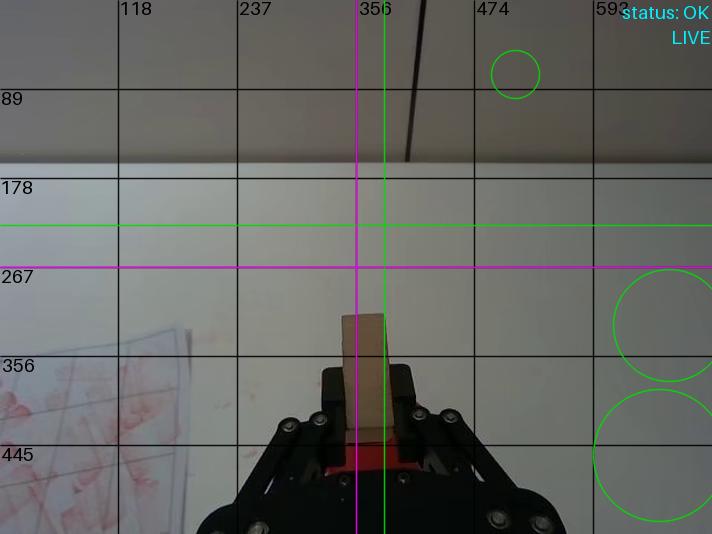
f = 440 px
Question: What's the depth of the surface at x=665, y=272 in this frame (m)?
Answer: 0.345 meters

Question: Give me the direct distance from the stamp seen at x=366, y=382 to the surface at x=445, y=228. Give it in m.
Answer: 0.227 meters

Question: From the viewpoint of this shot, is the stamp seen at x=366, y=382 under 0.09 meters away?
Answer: No

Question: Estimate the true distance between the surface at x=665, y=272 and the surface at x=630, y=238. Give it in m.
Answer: 0.037 meters

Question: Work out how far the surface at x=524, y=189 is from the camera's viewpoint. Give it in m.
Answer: 0.393 meters

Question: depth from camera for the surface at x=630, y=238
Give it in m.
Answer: 0.361 meters

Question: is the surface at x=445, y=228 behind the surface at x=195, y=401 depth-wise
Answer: Yes

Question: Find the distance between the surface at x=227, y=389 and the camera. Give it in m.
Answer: 0.282 meters

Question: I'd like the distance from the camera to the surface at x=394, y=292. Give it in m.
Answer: 0.326 meters

